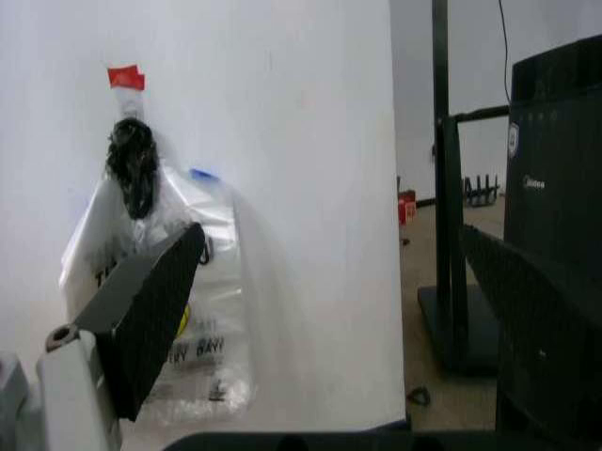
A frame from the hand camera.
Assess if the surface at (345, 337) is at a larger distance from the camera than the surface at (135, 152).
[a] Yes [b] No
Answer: a
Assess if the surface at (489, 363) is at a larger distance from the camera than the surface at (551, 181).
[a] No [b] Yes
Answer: b
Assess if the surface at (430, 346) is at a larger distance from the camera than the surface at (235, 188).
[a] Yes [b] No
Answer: a
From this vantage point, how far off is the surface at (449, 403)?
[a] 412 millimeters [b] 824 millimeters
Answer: b
